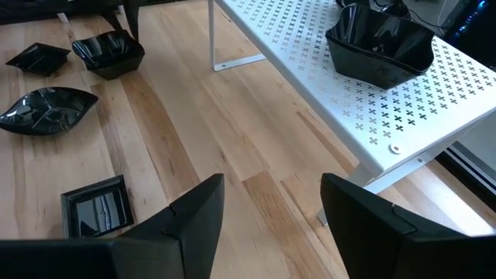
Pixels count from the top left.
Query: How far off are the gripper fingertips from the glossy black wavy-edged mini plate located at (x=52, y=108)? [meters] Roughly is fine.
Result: 0.37 meters.
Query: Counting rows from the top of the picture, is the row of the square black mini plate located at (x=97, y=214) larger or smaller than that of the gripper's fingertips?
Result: Larger.
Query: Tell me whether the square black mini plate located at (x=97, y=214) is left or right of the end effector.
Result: Left.
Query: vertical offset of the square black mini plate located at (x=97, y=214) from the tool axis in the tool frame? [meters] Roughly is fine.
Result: Down by 0.11 meters.
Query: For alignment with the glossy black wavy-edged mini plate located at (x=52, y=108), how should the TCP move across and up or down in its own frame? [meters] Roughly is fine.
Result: Left by 0.28 meters / down by 0.02 meters.
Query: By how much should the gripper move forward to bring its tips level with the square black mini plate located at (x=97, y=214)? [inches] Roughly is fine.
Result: 5 inches.
